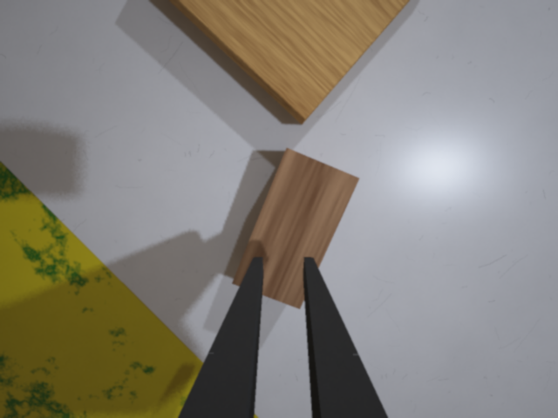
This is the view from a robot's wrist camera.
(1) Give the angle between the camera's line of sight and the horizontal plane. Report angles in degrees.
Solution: 81°.
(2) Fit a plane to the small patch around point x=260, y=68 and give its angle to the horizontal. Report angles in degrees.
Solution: 1°.
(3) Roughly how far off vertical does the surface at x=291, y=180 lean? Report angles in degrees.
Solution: 90°.
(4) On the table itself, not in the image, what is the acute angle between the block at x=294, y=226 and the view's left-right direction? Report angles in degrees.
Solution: 68°.
